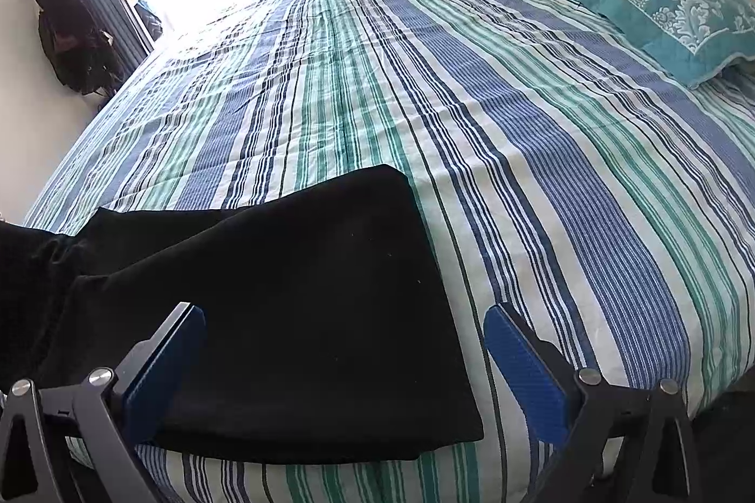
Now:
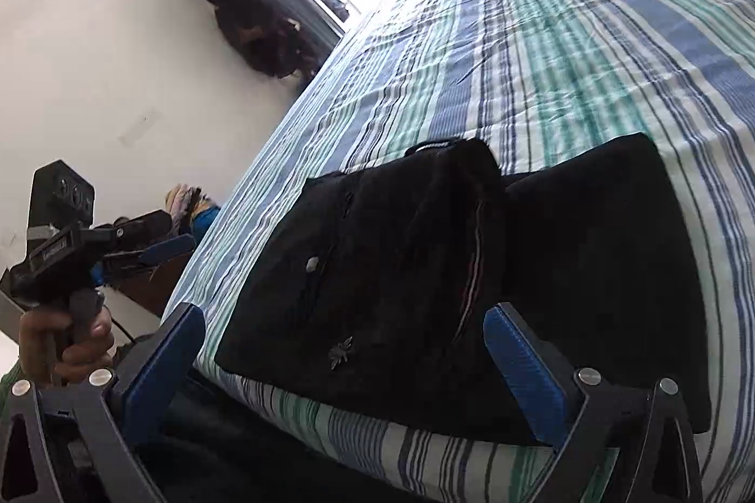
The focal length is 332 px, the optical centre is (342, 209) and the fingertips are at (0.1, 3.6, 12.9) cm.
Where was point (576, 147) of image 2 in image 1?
[328, 178]
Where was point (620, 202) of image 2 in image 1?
[358, 232]
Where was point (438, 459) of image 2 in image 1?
[217, 481]
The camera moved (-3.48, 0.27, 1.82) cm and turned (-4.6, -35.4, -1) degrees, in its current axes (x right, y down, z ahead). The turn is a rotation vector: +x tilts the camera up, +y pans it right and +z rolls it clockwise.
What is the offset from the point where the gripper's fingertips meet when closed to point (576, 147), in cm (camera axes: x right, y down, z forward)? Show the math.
In image 1: (328, 178)
Lens distortion: too large to triangulate
Estimated depth ≈ 21.0 cm
Right of the camera ≈ 18.4 cm
Down from the camera ≈ -4.8 cm
Offset = (right, down, depth) − fingertips = (18.4, -4.8, 21.0) − (0.1, 3.6, 12.9) = (18.3, -8.4, 8.1) cm
Between the fingers? no
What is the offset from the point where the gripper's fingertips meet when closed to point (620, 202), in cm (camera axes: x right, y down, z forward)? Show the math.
In image 1: (358, 232)
Lens distortion: too large to triangulate
Estimated depth ≈ 13.6 cm
Right of the camera ≈ 15.5 cm
Down from the camera ≈ -0.4 cm
Offset = (right, down, depth) − fingertips = (15.5, -0.4, 13.6) − (0.1, 3.6, 12.9) = (15.4, -4.0, 0.7) cm
Between the fingers? no
